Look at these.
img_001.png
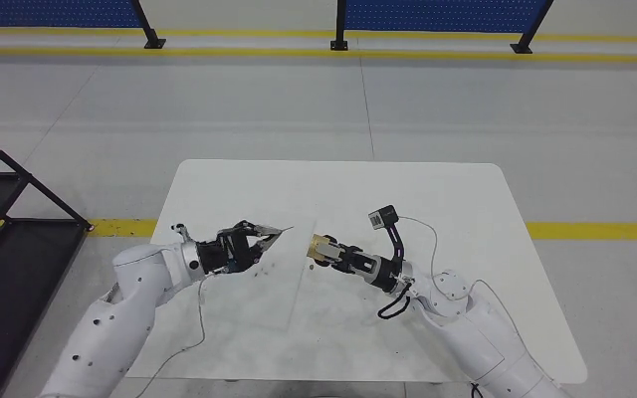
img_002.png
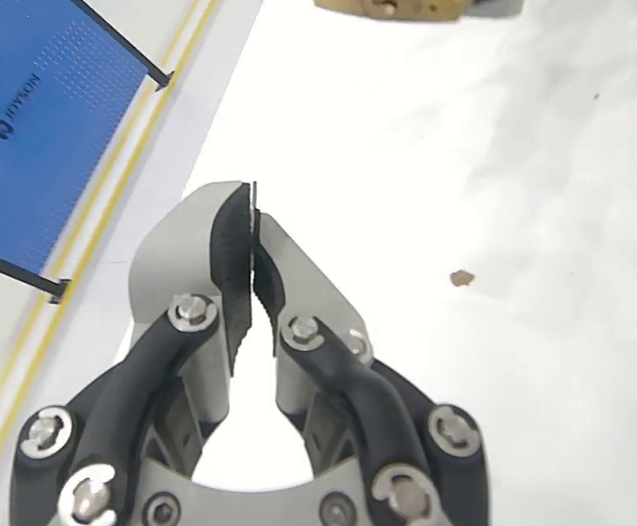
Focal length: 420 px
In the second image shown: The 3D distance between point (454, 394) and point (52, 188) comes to 7.4 ft.
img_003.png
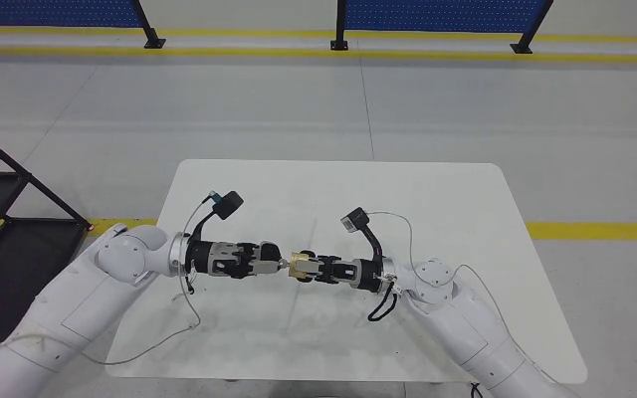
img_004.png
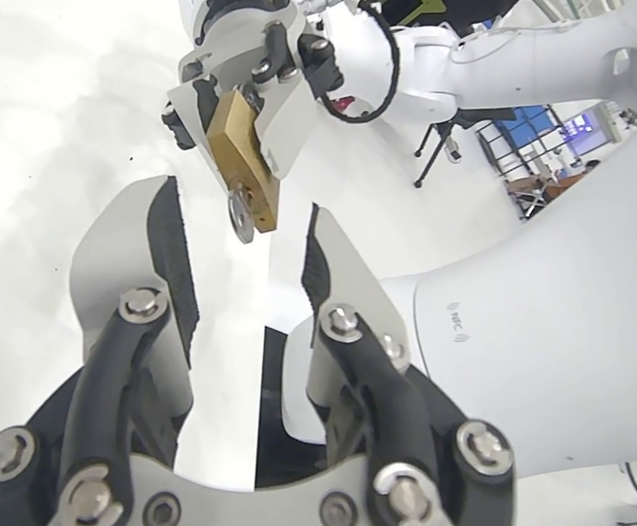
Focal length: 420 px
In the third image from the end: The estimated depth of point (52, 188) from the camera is 6.3 ft.
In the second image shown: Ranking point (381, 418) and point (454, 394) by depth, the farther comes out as point (454, 394).
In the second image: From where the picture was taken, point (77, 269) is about 6.4 ft away.
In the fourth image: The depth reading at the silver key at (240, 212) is 0.5 ft.
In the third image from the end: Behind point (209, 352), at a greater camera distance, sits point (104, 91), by 6.8 ft.
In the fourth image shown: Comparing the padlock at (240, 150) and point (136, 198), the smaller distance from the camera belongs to point (136, 198).
